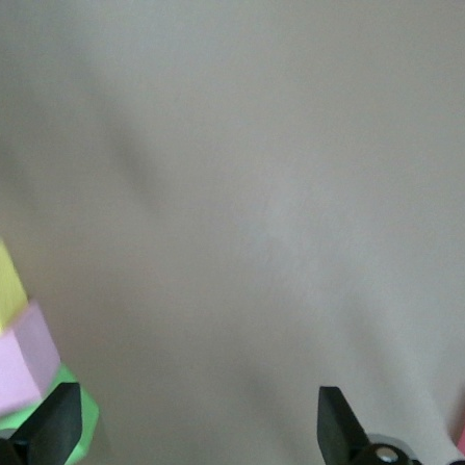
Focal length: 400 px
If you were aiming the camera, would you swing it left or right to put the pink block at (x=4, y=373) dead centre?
left
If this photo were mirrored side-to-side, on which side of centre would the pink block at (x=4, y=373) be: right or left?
right
